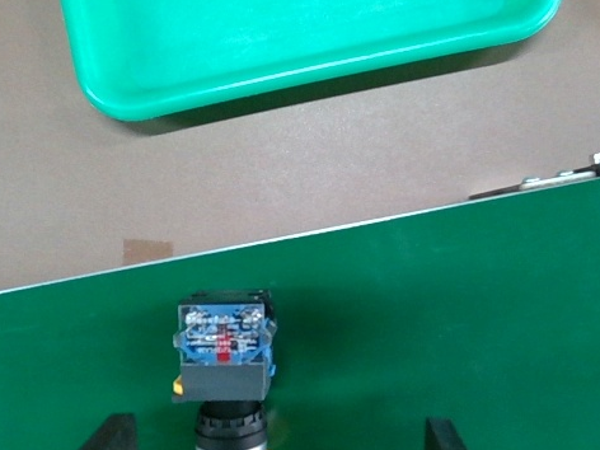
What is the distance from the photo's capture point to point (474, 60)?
27.2 cm

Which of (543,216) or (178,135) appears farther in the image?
(178,135)

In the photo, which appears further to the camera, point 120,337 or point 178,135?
point 178,135

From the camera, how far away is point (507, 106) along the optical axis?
271 mm

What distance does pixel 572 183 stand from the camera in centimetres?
20.2

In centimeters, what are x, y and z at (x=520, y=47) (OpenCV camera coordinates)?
(12.1, -9.7, 27.0)

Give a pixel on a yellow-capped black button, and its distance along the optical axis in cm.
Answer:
(225, 388), 17.0 cm

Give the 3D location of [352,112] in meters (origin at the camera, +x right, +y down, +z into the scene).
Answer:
(0.030, -0.063, 0.278)

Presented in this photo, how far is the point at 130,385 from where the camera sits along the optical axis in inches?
8.48

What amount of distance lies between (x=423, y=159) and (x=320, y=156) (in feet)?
0.189

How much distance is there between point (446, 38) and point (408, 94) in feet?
0.120

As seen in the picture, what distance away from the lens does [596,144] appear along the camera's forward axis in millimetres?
267

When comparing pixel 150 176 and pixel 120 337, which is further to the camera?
pixel 150 176

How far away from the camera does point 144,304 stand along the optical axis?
21.5cm

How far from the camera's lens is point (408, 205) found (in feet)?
0.905

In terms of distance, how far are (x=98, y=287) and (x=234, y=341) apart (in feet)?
0.265

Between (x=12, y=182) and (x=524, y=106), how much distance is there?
0.971 feet

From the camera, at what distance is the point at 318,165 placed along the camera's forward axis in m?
0.279
